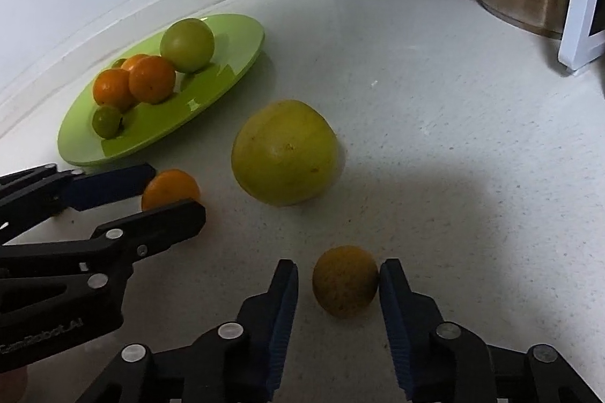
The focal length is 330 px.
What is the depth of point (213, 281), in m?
0.146
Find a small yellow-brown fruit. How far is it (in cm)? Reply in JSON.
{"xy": [346, 281], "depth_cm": 11.3}
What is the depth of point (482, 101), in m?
0.199
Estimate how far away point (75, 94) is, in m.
0.326
